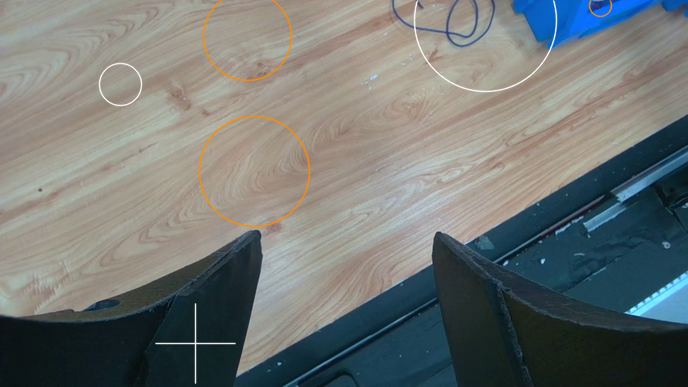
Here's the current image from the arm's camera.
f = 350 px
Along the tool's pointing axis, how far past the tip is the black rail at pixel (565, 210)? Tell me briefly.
The black rail at pixel (565, 210): 16.8 cm.

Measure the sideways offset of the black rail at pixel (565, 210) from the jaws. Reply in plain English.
25.3 cm to the right to line up with the black rail at pixel (565, 210).

